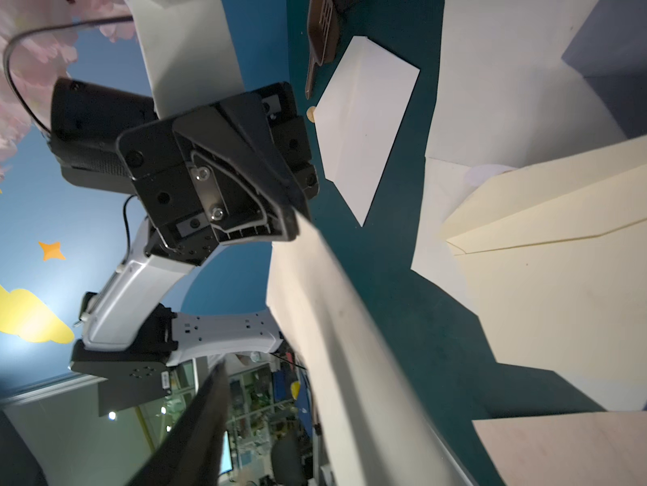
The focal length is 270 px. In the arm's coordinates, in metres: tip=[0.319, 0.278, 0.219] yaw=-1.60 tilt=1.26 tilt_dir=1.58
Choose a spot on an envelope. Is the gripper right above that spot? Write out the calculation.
Envelope: at (558, 237)
Spot straight below the gripper: (286, 382)
Offset right in the image ≈ -0.041 m (measured in the arm's xy plane; from this camera angle, the point appears right of the landing spot)
Offset up in the image ≈ -0.004 m
Image right, in the arm's axes = (cos(yaw), sin(yaw)) = (cos(-1.60), sin(-1.60)) = (-0.029, -1.000)
Image up, in the arm's axes = (-sin(yaw), cos(yaw)) = (1.000, -0.029)
Move = offset right × image right + offset up × image up = -0.041 × (-0.029, -1.000) + (-0.004) × (1.000, -0.029) = (-0.003, 0.041) m
Goal = tip + move = (0.319, 0.278) + (-0.003, 0.041) = (0.316, 0.319) m
Length of the move = √((-0.003)² + 0.041²) = 0.041 m
Lined up (within 0.02 m)? 0.041 ≥ 0.02, so no
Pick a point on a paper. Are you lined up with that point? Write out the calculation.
Paper: at (364, 102)
Spot straight below the gripper: (286, 382)
Offset right in the image ≈ -0.293 m (measured in the arm's xy plane; from this camera angle, the point appears right of the landing spot)
Offset up in the image ≈ 0.050 m
Image right, in the arm's axes = (cos(yaw), sin(yaw)) = (cos(-1.60), sin(-1.60)) = (-0.029, -1.000)
Image up, in the arm's axes = (-sin(yaw), cos(yaw)) = (1.000, -0.029)
Move = offset right × image right + offset up × image up = -0.293 × (-0.029, -1.000) + 0.050 × (1.000, -0.029) = (0.058, 0.292) m
Goal = tip + move = (0.319, 0.278) + (0.058, 0.292) = (0.377, 0.570) m
Length of the move = √(0.058² + 0.292²) = 0.298 m
Lined up (within 0.02 m)? 0.298 ≥ 0.02, so no
